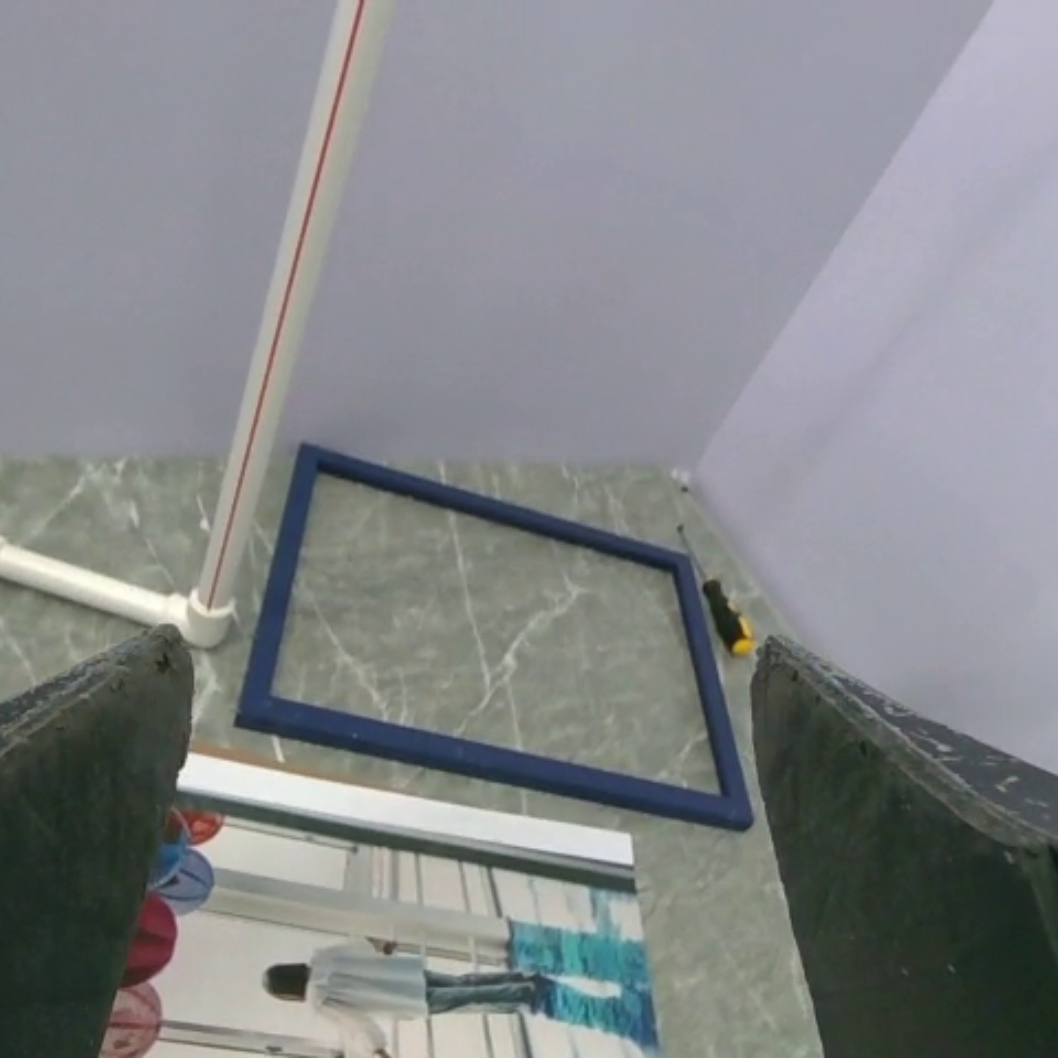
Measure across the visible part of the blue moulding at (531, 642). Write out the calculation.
Physical size: about 43.8 cm
Edges: (267, 584), (719, 683)
Size in pixels = sqrt((719 - 267)^2 + (683 - 584)^2) = 463 px
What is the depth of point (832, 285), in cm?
105.8
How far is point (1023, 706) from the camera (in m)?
0.884
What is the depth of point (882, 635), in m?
1.013
